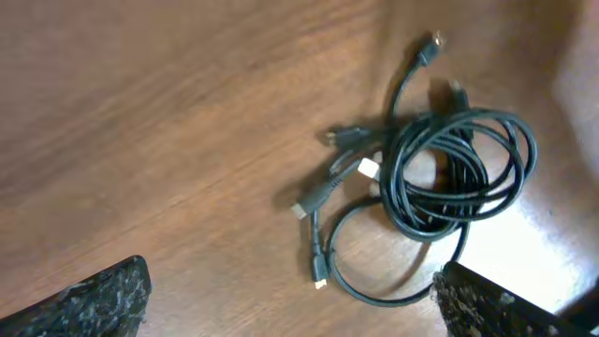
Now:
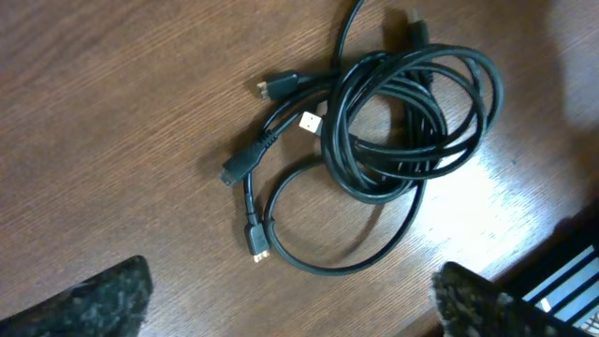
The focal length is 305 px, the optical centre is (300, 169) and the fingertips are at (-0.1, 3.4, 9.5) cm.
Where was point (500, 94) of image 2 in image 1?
[534, 149]
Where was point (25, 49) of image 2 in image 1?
[150, 102]
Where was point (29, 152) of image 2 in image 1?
[142, 181]
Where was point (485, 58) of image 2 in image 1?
[519, 120]
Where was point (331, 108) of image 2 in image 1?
[390, 156]
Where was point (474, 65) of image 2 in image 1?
[509, 126]
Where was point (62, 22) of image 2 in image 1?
[180, 84]
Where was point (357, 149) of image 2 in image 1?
[408, 192]
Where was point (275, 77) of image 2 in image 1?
[342, 129]
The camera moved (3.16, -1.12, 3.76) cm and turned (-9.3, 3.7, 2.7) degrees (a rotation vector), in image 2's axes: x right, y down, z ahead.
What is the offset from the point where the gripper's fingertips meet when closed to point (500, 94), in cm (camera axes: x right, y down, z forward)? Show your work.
Same point in image 1: (534, 149)
Lens distortion: small
Corrected for the turn = (534, 149) rotated by (9.3, -3.7, -2.7) degrees = (507, 90)
Shift in x = 507 - 500 = 7 px, too small to triangulate
Estimated depth ≈ 18.7 cm
Right of the camera ≈ 12.4 cm
Down from the camera ≈ -4.7 cm
Offset = (right, down, depth) - fingertips = (12.4, -4.7, 18.7) - (-0.1, 3.4, 9.5) = (12.5, -8.1, 9.2) cm
Would the fingertips close on that exact spot? no
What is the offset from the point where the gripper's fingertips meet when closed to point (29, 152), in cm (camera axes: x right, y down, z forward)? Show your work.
Same point in image 1: (142, 181)
Lens distortion: small
Corrected for the turn = (142, 181) rotated by (9.3, -3.7, -2.7) degrees = (115, 139)
Shift in x = 115 - 29 = 86 px
Pixels from centre = 115 - 300 = -185 px
Depth = (focal length × move right - pixels from centre × move ahead) / shift = (305 × 3.16 - (-185) × 3.76) / 86 = (963.8 - (-695.6)) / 86 = 1659.4 / 86 = 19.3 cm
Right of the camera ≈ -17.4 cm
Down from the camera ≈ -1.1 cm
Offset = (right, down, depth) - fingertips = (-17.4, -1.1, 19.3) - (-0.1, 3.4, 9.5) = (-17.3, -4.5, 9.8) cm
Would the fingertips close on that exact spot? no
